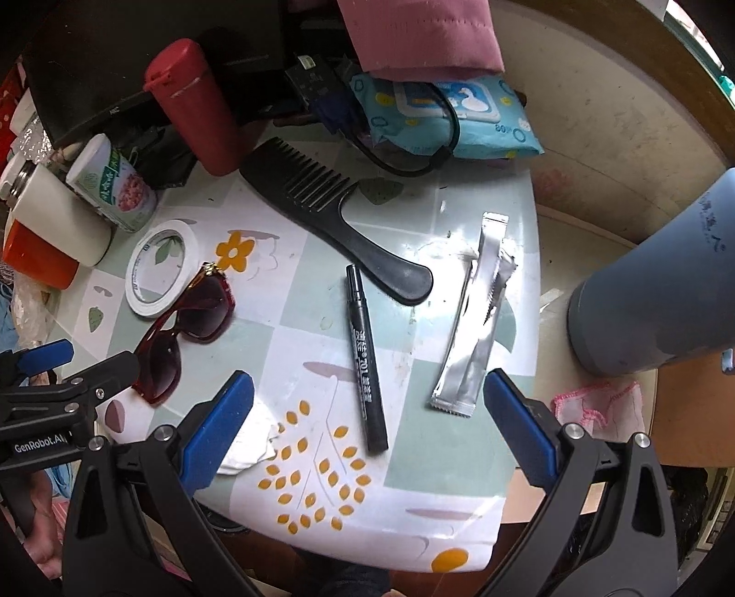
in the picture how much farther away the surface at (x=297, y=181) is than the surface at (x=489, y=487)
Measure in mm. Return JSON.
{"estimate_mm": 90}
What's the z-distance of the surface at (x=390, y=258) from the camera? Measure in mm. Return JSON.
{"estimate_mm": 213}
Which of these is closer to the viewer: the surface at (x=368, y=317) or the surface at (x=186, y=233)? Return JSON.
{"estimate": "surface at (x=368, y=317)"}
How far is the surface at (x=368, y=317) from the surface at (x=390, y=258)? Measure in mm. Return JSON.
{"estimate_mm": 49}
Can you measure the surface at (x=297, y=181) to the surface at (x=489, y=487)? Measure in mm. Return JSON.
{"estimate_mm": 303}
What distance is there between the surface at (x=268, y=271) and the surface at (x=335, y=83)? Measure in mm. Return JSON.
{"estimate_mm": 176}
